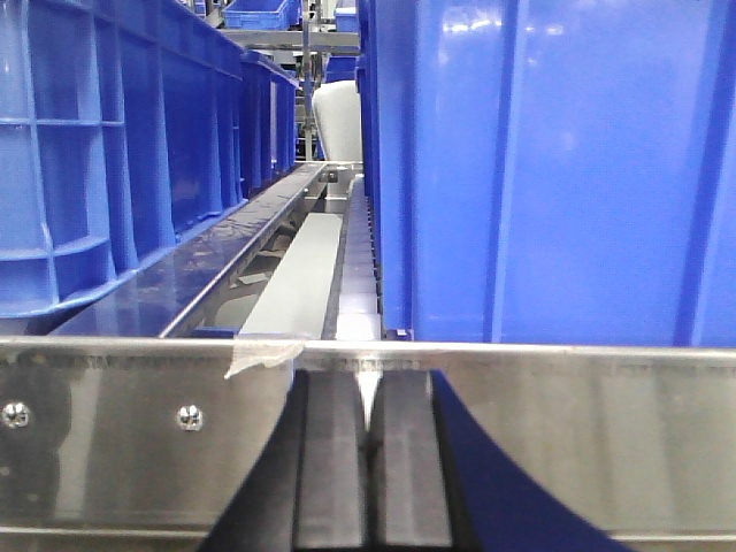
Which has more distance from the camera: the point at [342, 442] or the rail at [575, 437]?
=> The rail at [575, 437].
Which has more distance from the camera: the point at [178, 229] or the point at [487, 423]?
=> The point at [178, 229].
Which has more distance from the camera: the point at [4, 232] or the point at [131, 27]?
=> The point at [131, 27].
